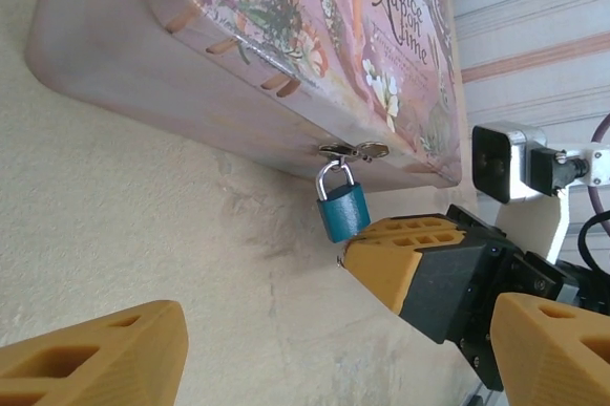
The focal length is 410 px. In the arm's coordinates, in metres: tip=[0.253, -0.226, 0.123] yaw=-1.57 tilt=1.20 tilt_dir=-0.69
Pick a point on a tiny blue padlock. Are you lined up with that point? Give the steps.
Tiny blue padlock: at (343, 210)
Going straight down, the gripper lands at: (79, 309)
Gap right in the picture ≈ 0.089 m
Gap up in the picture ≈ 0.049 m
Picture right, in the arm's axes = (cos(yaw), sin(yaw)) = (cos(-1.57), sin(-1.57)) = (0.001, -1.000)
Picture up, in the arm's axes = (-sin(yaw), cos(yaw)) = (1.000, 0.001)
Move = gap right × picture right + gap up × picture up = 0.089 × (0.001, -1.000) + 0.049 × (1.000, 0.001) = (0.049, -0.089) m
New position = tip + move = (0.253, -0.226) + (0.049, -0.089) = (0.302, -0.315) m
Length of the move = √(0.049² + (-0.089)²) = 0.102 m
Lined up (within 0.02 m)? 0.102 ≥ 0.02, so no
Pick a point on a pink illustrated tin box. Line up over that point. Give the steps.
Pink illustrated tin box: at (269, 39)
Going straight down, the gripper lands at: (79, 309)
Gap right in the picture ≈ -0.007 m (as if seen from straight overhead; perspective puts the point's pixel right of the landing spot)
Gap up in the picture ≈ 0.079 m
Picture right, in the arm's axes = (cos(yaw), sin(yaw)) = (cos(-1.57), sin(-1.57)) = (0.001, -1.000)
Picture up, in the arm's axes = (-sin(yaw), cos(yaw)) = (1.000, 0.001)
Move = gap right × picture right + gap up × picture up = -0.007 × (0.001, -1.000) + 0.079 × (1.000, 0.001) = (0.079, 0.007) m
New position = tip + move = (0.253, -0.226) + (0.079, 0.007) = (0.332, -0.219) m
Length of the move = √(0.079² + 0.007²) = 0.079 m
Lined up before moving (within 0.02 m)? 0.079 ≥ 0.02, so no
